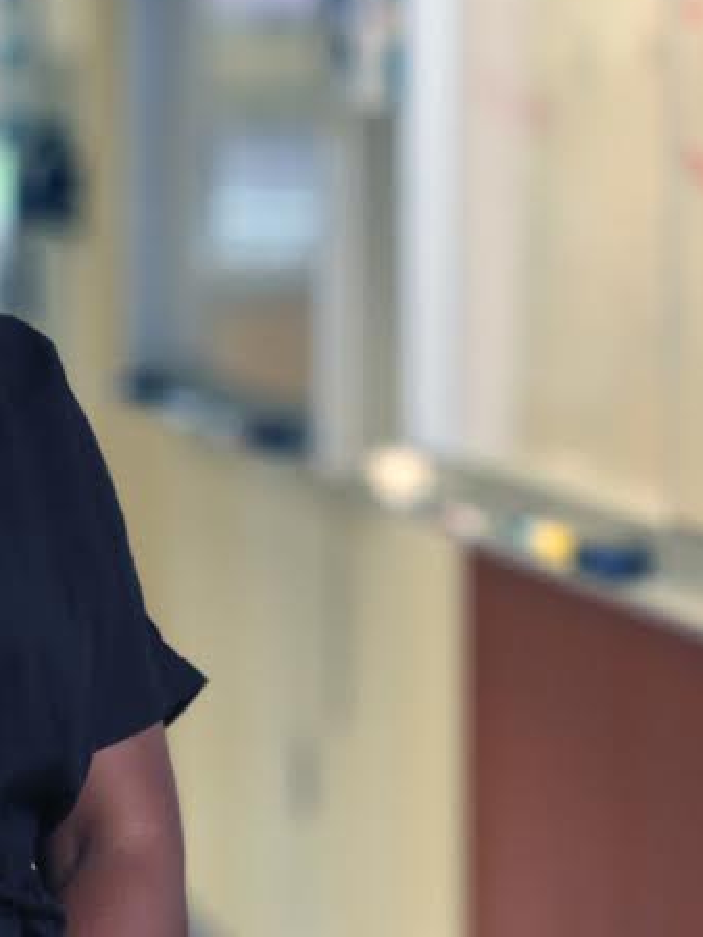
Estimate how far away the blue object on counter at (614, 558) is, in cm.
494.2
